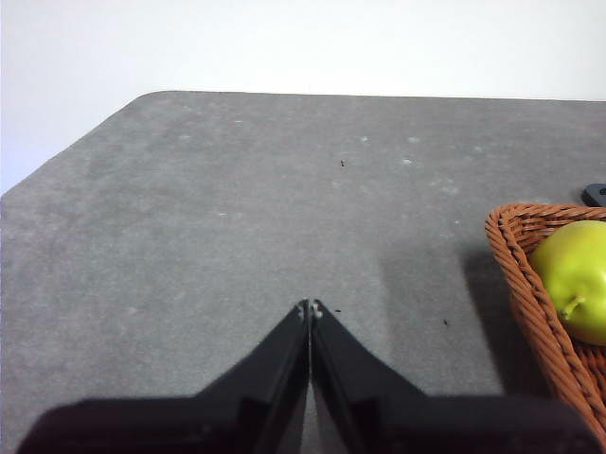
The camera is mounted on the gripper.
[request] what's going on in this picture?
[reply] a dark gripper is over a mostly bare grey table, with a brown woven basket holding a yellow-green fruit at the right edge.
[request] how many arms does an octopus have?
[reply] an octopus has eight arms.
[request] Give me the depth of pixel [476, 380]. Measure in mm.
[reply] Approximately 256 millimetres.
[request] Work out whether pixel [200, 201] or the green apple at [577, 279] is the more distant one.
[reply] Looks like pixel [200, 201].
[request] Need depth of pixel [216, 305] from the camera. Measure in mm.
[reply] It's roughly 307 millimetres from the lens.
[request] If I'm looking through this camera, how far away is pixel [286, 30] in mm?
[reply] Roughly 675 millimetres from the viewpoint.
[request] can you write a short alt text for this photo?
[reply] a grey tabletop with a woven basket of fruit partly in view on the right and a dark gripper at the bottom.
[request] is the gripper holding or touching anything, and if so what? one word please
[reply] nothing
